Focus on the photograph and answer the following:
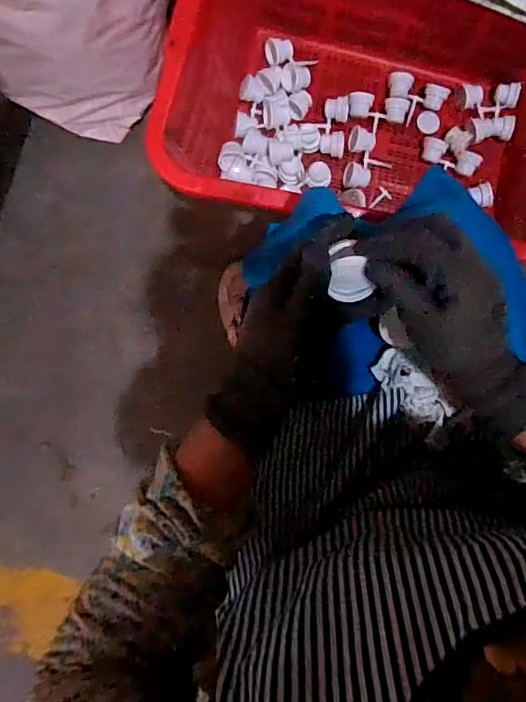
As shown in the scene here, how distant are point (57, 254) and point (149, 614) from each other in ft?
2.477

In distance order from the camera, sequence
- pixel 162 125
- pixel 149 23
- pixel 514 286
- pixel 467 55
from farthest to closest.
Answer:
pixel 467 55
pixel 149 23
pixel 162 125
pixel 514 286

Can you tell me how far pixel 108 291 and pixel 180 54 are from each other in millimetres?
506

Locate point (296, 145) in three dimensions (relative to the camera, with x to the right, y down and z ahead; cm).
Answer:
(6.0, -37.2, 82.3)

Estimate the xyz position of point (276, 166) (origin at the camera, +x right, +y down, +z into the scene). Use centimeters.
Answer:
(2.5, -33.0, 82.0)

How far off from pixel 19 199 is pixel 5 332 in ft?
0.820

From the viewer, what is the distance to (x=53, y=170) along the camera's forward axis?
2.834 ft

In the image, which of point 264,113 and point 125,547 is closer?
point 125,547

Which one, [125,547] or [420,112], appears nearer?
[125,547]

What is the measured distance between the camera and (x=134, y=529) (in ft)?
1.168

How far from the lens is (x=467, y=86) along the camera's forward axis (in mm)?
808

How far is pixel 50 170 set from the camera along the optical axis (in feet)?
2.833

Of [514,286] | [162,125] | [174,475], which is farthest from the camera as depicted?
[162,125]

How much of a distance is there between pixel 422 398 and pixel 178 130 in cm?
47.7

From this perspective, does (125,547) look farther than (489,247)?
No

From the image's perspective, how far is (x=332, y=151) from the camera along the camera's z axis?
0.841 metres

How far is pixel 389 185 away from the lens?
848 mm

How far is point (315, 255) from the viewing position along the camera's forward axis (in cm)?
35.2

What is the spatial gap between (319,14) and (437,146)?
1.028 feet

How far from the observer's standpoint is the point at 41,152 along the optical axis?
846 mm

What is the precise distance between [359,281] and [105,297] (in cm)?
73.3

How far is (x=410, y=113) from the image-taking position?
83.6 centimetres

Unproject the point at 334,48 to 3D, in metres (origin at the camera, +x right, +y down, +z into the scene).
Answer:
(0.134, -0.567, 0.823)
